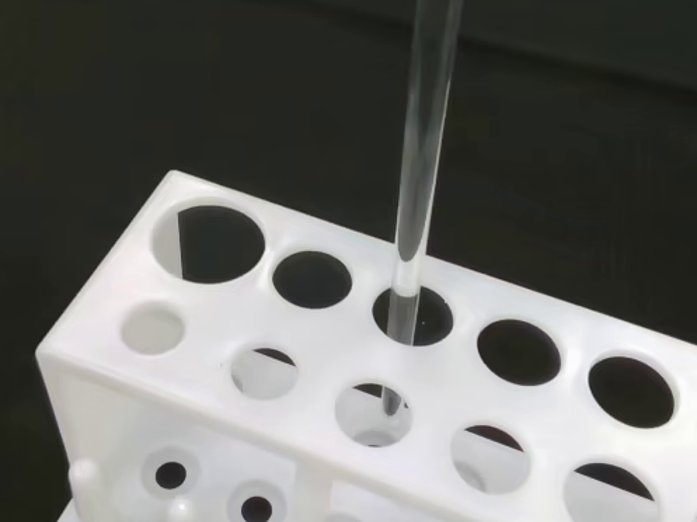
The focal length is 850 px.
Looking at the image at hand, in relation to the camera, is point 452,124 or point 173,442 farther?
point 452,124

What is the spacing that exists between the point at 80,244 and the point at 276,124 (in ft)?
0.36

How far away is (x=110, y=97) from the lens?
40.0cm

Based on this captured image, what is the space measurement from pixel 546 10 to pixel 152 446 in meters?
0.33

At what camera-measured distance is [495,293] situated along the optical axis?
237 mm

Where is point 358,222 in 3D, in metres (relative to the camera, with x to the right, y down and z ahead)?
(0.004, -0.017, 0.365)

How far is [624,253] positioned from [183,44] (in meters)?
0.23

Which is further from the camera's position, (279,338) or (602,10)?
(602,10)

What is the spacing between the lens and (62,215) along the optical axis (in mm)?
351

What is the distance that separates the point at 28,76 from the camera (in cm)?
40.4

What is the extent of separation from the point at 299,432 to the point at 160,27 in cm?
29.8

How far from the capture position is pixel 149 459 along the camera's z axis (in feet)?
0.94

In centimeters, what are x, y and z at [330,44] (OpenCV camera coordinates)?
(-0.9, -11.3, 44.3)

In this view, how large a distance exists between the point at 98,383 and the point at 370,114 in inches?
9.25

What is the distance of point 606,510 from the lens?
294 millimetres

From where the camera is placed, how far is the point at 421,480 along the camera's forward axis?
0.20 meters

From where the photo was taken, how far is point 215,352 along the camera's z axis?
0.21 m

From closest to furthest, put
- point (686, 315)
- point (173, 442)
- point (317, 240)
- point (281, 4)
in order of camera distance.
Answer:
1. point (317, 240)
2. point (173, 442)
3. point (686, 315)
4. point (281, 4)

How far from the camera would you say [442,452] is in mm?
204

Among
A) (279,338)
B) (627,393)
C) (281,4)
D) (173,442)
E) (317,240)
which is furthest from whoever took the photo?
(281,4)

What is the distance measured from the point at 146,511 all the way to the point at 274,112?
0.661 feet

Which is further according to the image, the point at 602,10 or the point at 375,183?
the point at 602,10

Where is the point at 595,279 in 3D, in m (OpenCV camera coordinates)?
(0.101, 0.008, 0.358)
